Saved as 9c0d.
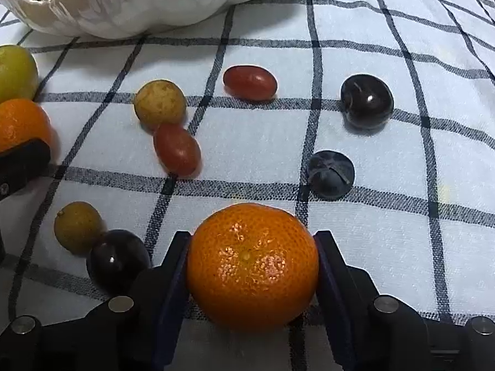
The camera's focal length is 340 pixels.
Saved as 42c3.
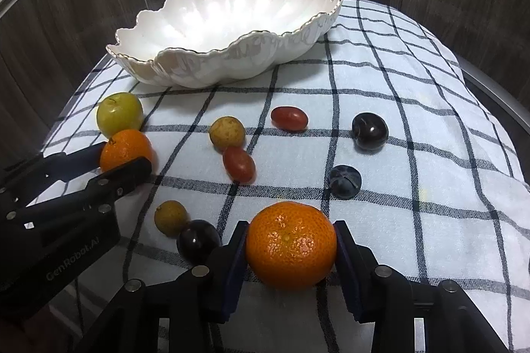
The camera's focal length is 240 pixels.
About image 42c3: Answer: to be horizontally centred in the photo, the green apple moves right.
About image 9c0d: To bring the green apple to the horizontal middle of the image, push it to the right.
